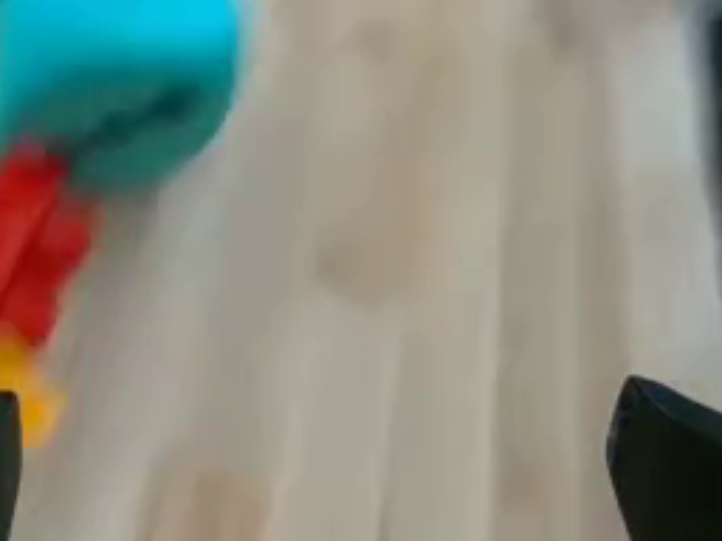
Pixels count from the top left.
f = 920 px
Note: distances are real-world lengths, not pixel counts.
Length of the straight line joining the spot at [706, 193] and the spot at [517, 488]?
24.5 centimeters
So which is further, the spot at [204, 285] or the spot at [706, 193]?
The spot at [706, 193]
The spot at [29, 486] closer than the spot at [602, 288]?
Yes
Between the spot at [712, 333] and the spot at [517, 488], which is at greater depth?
The spot at [712, 333]
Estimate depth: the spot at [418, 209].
41.2 centimeters
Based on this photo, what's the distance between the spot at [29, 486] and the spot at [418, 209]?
21.1 centimeters
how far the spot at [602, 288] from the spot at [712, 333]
6.9 centimeters
